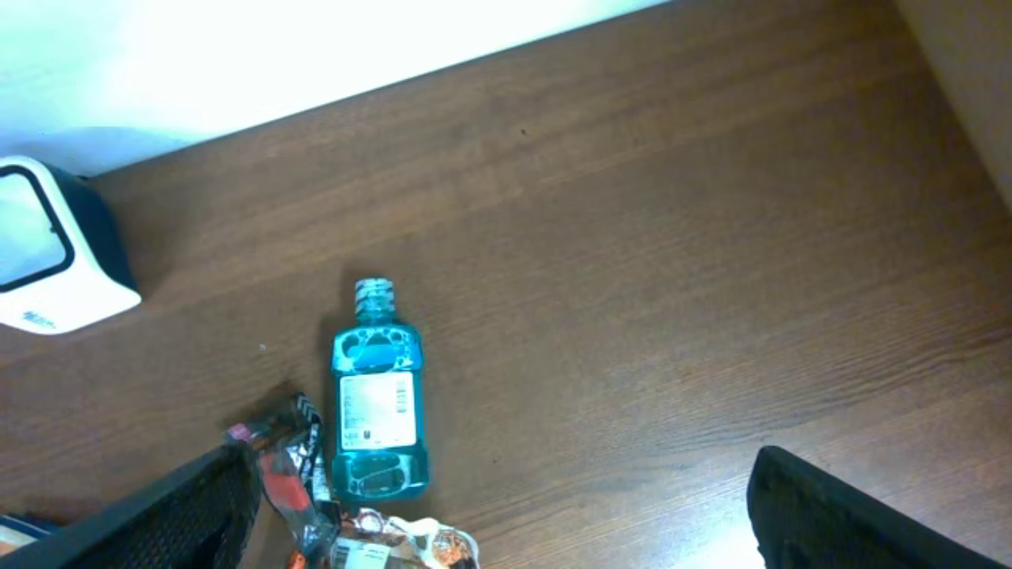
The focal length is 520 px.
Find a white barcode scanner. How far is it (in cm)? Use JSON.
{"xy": [68, 285], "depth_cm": 39.6}
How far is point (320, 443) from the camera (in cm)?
41.9
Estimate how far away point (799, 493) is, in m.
0.079
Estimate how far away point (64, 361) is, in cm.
44.4
